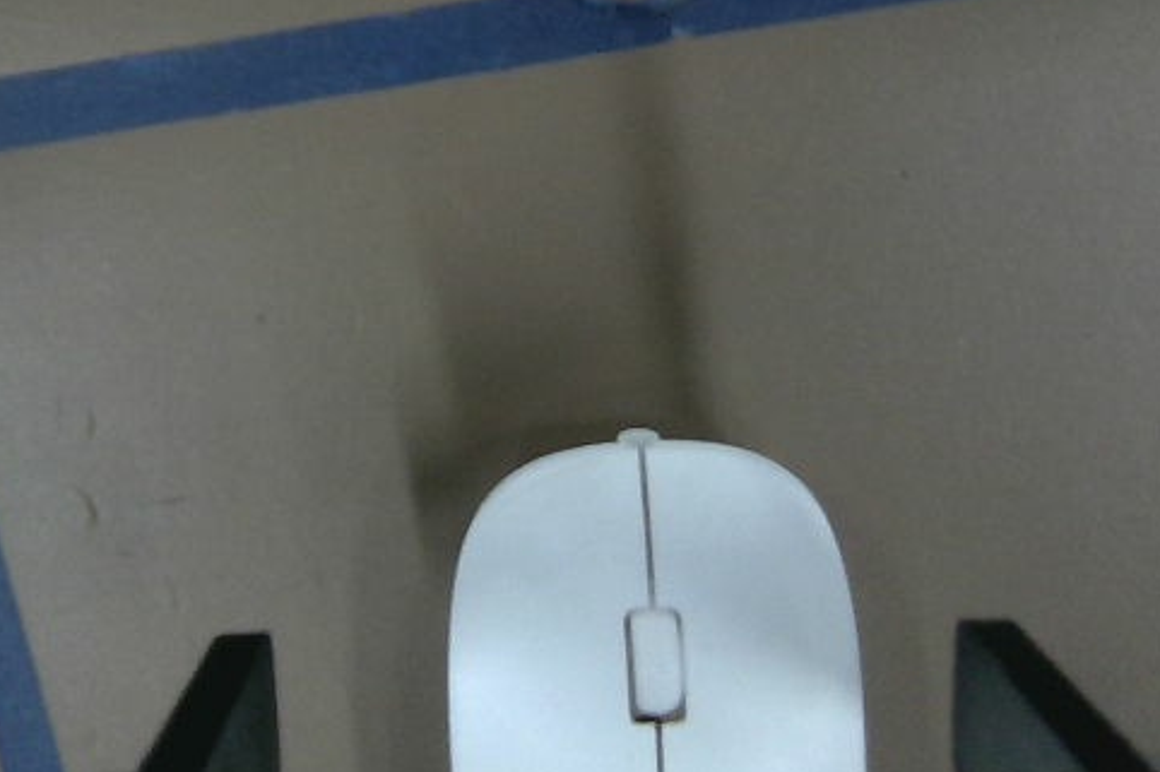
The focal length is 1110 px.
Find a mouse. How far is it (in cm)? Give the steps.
Location: (655, 667)
Endpoints: (451, 626), (855, 626)
Size in the image = 855 - 451 = 404 px
Real size ≈ 5.5 cm
Depth = focal length × real size / size in the image = 1110 × 5.5 / 404 = 15.1 cm
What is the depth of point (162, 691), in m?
0.18
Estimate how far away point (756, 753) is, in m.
0.15
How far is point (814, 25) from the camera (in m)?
0.15
